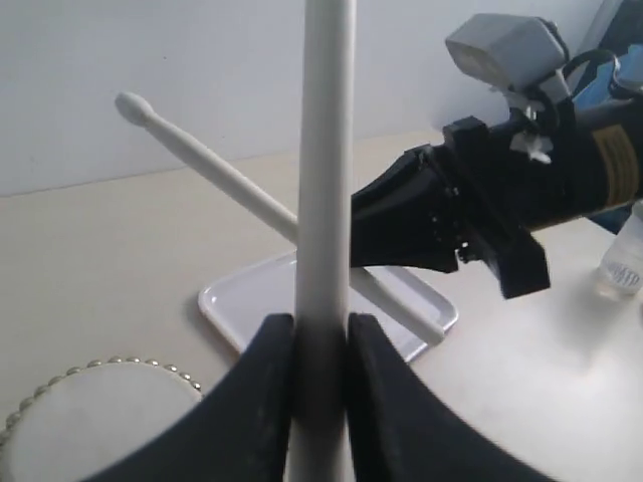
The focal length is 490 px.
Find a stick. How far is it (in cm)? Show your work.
Position in the image: (328, 150)
Endpoints: (297, 240), (350, 241)
Size in pixels = sqrt((350 - 297)^2 + (241 - 240)^2) = 53 px
True size ≈ 1.1 cm
Distance = focal length * true size / size in pixels = 490 * 1.1 / 53 = 10.2 cm
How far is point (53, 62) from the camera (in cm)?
53.2
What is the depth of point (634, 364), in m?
0.598
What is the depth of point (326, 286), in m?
0.105
